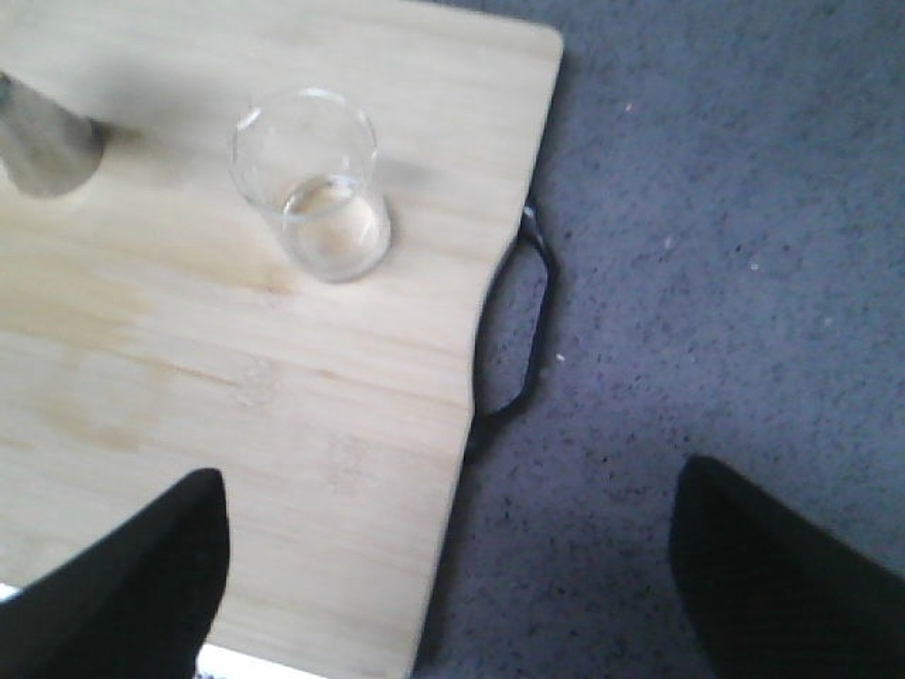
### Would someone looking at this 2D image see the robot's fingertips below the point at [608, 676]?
no

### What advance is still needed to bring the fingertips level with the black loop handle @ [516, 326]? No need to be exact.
about 18 cm

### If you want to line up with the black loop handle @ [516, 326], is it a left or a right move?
right

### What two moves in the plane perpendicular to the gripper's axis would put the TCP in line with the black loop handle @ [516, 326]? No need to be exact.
3 cm right and 3 cm down

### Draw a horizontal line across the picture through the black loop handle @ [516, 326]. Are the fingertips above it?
no

